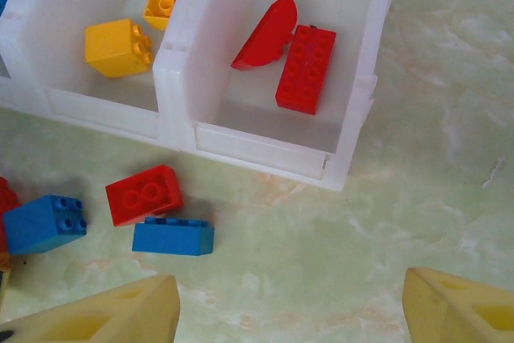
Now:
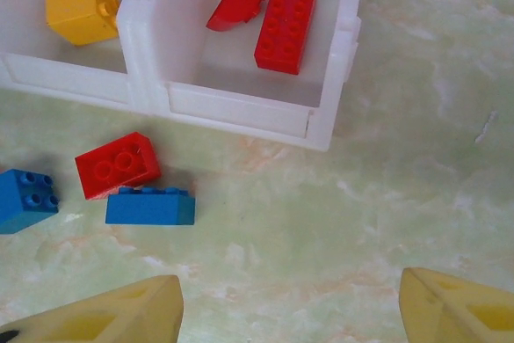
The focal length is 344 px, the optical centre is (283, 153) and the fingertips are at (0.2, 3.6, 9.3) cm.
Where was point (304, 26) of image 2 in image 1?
[323, 71]
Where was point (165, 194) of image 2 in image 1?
[188, 226]
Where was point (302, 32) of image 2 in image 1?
[321, 76]
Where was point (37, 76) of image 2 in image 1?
[74, 109]
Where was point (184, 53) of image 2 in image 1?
[211, 92]
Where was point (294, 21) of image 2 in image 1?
[314, 66]
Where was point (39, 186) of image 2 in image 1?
[70, 210]
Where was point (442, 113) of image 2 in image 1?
[451, 157]
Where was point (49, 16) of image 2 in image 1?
[88, 53]
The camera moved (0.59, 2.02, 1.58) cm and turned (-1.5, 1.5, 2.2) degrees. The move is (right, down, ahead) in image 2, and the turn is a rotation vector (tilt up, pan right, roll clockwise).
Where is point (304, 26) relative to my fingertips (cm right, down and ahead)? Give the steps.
Same point in image 1: (323, 71)
Lens distortion: small
Without the rotation = (323, 71) rotated by (1.5, -1.5, -2.2) degrees = (311, 60)
Shift in y = 60 - 26 = 34 px
Pixels from centre = 60 - 153 = -93 px
Depth = (focal length × move down - pixels from centre × move ahead) / shift = (344 × 2.02 - (-93) × 1.58) / 34 = (694.88 - (-146.94)) / 34 = 841.82 / 34 = 24.8 cm
Right of the camera = (x - centre x) × depth / focal length = (304 - 283) × 24.8 / 344 = 1.5 cm
Down from the camera = (y - centre y) × depth / focal length = (26 - 153) × 24.8 / 344 = -9.2 cm
Offset = (right, down, depth) - fingertips = (1.5, -9.2, 24.8) - (0.2, 3.6, 9.3) = (1.3, -12.8, 15.5) cm
Is that point where the fingertips would close? no
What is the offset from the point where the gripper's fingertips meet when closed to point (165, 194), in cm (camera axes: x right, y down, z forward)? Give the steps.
Same point in image 1: (188, 226)
Lens distortion: small
Without the rotation = (188, 226) rotated by (1.5, -1.5, -2.2) degrees = (181, 221)
Shift in y = 221 - 194 = 27 px
Pixels from centre = 221 - 153 = 68 px
Depth = (focal length × move down - pixels from centre × move ahead) / shift = (344 × 2.02 - 68 × 1.58) / 27 = (694.88 - 107.44) / 27 = 587.44 / 27 = 21.8 cm
Right of the camera = (x - centre x) × depth / focal length = (165 - 283) × 21.8 / 344 = -7.5 cm
Down from the camera = (y - centre y) × depth / focal length = (194 - 153) × 21.8 / 344 = 2.6 cm
Offset = (right, down, depth) - fingertips = (-7.5, 2.6, 21.8) - (0.2, 3.6, 9.3) = (-7.7, -1.0, 12.5) cm
Is that point where the fingertips would close? no
